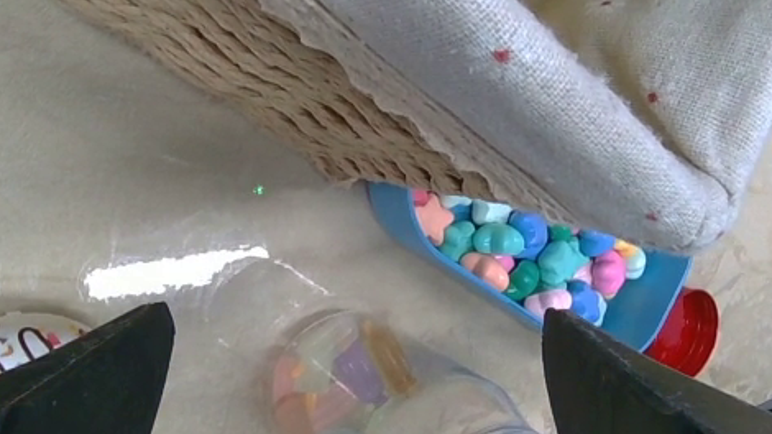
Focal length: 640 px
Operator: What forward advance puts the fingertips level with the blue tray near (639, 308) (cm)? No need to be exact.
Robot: Approx. 12 cm.
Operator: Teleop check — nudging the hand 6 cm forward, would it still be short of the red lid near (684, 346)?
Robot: Yes.
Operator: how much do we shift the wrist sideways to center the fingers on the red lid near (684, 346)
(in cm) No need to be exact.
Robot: Right: 21 cm.
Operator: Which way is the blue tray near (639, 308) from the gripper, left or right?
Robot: Right.
